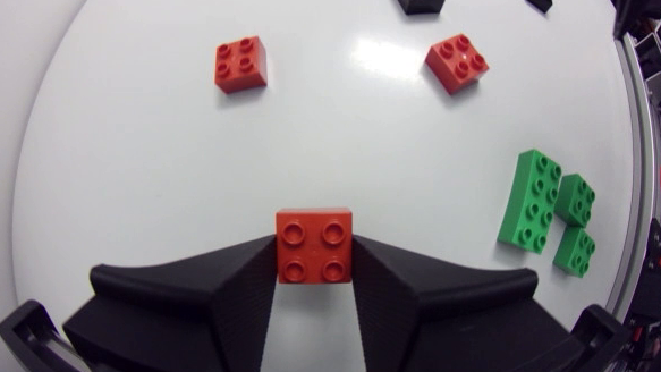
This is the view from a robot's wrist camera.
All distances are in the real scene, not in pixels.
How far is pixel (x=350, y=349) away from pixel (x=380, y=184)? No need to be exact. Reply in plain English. 110 mm
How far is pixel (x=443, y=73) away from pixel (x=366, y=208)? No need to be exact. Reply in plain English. 101 mm
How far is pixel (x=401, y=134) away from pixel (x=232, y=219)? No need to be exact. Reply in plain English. 119 mm
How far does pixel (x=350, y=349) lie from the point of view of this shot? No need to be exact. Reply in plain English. 145 mm or so.
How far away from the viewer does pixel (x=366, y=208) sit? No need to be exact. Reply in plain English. I'd say 151 mm.
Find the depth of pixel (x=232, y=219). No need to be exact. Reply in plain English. Roughly 156 mm.
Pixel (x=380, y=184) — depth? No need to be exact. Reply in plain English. Estimated at 152 mm.
